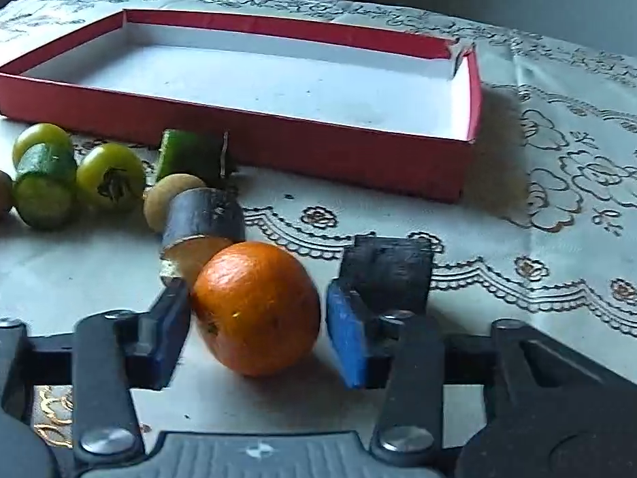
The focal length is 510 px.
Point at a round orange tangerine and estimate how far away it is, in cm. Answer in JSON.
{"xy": [256, 306], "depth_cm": 12.9}
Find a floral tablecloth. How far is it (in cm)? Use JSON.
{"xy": [603, 233], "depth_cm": 22.6}
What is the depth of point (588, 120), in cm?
35.4
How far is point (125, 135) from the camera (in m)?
0.298
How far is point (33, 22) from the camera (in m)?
0.588
